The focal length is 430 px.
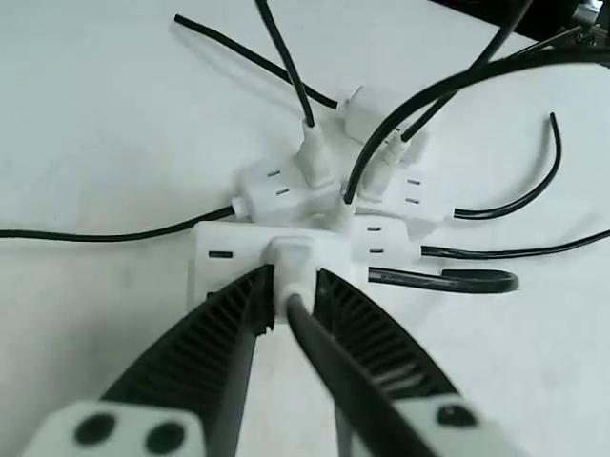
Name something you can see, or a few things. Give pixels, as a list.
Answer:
- white outlet block (221, 262)
- white two-prong plug (291, 255)

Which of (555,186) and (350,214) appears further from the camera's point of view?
(555,186)

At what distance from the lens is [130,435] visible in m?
0.072

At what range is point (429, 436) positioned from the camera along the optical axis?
0.071 meters

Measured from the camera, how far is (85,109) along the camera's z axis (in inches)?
10.65

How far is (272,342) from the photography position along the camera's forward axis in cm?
21.0

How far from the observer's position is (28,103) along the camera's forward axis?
27.1 cm

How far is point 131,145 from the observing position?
260 millimetres

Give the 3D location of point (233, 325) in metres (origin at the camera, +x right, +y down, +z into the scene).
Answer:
(-0.016, 0.025, 0.107)

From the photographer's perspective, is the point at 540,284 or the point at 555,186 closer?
the point at 540,284

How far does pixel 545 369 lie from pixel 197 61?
275 millimetres

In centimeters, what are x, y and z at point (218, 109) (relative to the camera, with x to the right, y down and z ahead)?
(-5.2, -7.1, 27.6)

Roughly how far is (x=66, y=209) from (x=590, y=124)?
0.332 metres

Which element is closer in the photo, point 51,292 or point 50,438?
point 50,438

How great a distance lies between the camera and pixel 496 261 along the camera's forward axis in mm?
238

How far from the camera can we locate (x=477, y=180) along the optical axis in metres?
0.262

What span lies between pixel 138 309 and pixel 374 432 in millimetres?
168

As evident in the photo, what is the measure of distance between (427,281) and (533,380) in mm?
78
